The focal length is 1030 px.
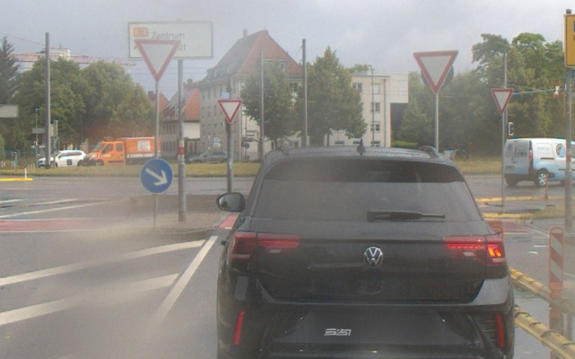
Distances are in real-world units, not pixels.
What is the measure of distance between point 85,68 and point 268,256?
17075mm

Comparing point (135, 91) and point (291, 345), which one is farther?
point (135, 91)

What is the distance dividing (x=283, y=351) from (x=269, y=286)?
14.0 inches

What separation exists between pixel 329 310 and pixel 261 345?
0.43 m

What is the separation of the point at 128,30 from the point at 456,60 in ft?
25.2

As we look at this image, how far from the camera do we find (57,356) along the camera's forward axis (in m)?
7.79

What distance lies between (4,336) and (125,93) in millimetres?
13582

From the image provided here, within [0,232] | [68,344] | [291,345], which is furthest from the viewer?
[0,232]

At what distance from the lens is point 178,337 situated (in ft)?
18.6

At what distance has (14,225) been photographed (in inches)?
909

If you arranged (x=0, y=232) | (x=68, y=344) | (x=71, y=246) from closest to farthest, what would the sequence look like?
(x=68, y=344), (x=71, y=246), (x=0, y=232)

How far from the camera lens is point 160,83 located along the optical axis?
18169 mm

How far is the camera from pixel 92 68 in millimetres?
22032

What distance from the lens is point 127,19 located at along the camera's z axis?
21899 mm

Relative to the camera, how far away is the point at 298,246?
5667mm

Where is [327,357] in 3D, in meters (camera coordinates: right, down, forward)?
(0.22, 0.91, 5.53)

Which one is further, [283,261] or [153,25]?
[153,25]

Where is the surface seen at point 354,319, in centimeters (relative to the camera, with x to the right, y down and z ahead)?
(36, 72, 556)

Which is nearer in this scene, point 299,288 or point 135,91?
point 299,288

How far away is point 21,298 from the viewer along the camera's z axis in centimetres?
1122

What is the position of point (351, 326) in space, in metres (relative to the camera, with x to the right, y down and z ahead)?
(0.35, 0.77, 5.68)

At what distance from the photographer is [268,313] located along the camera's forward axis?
572 cm

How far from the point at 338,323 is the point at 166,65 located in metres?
12.9
